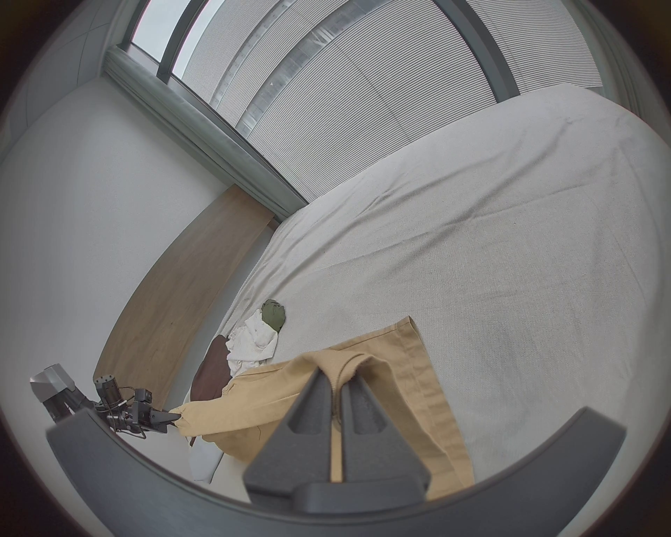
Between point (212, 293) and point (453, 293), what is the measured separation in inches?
42.63

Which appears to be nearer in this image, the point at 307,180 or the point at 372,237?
the point at 372,237

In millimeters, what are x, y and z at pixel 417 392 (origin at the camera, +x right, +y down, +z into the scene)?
(94, 140, 171)

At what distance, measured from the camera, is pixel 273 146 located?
3.271ft

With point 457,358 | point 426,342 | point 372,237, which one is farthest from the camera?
point 372,237

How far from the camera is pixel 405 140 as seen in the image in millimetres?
786

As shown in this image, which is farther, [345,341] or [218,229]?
[218,229]

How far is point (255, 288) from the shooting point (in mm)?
759

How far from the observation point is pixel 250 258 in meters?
1.164

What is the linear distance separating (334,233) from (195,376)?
2.337 ft

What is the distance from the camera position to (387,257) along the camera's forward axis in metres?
0.344

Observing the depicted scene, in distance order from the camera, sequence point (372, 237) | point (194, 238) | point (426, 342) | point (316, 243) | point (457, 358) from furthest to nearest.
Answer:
point (194, 238), point (316, 243), point (372, 237), point (426, 342), point (457, 358)

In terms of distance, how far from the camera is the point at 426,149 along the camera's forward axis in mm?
531

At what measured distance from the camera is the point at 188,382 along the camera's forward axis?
67.3 centimetres

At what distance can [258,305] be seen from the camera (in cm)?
63.9

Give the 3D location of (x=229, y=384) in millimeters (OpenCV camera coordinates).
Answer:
(-259, 281, 361)

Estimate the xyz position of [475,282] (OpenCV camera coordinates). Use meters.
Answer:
(0.183, 0.017, 0.200)

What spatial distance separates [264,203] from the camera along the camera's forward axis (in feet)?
4.065

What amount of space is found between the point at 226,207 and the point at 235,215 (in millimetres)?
83

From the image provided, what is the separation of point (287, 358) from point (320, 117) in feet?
3.648

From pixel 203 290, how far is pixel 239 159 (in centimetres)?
81.7

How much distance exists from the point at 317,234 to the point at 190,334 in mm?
822

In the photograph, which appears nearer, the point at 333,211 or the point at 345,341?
the point at 345,341
